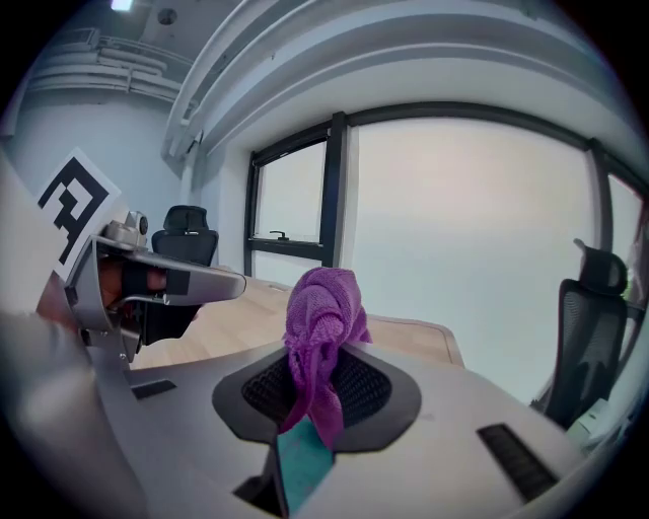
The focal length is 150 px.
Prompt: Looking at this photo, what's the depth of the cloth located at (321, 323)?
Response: 3.4 in

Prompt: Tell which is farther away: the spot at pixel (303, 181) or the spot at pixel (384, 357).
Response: the spot at pixel (303, 181)

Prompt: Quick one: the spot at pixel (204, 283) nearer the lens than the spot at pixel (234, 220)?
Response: yes

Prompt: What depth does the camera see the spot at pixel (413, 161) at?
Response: 25.3 in

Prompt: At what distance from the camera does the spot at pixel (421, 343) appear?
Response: 12.7 in

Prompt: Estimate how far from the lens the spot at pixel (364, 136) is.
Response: 29.7 in

